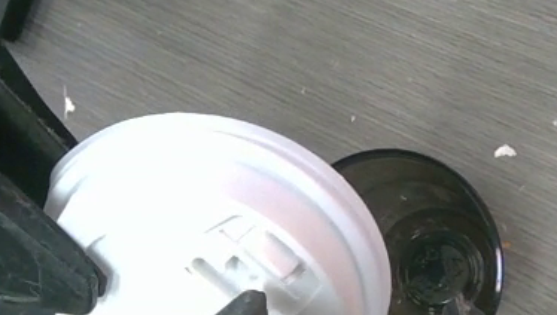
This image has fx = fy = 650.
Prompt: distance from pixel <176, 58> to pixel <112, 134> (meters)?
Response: ~0.261 metres

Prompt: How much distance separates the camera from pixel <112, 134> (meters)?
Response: ~0.155 metres

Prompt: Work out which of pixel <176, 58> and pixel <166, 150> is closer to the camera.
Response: pixel <166, 150>

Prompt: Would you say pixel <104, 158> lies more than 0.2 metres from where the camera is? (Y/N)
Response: N

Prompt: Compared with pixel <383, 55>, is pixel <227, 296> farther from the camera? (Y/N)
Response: N

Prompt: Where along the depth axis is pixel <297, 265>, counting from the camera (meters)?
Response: ~0.143 metres

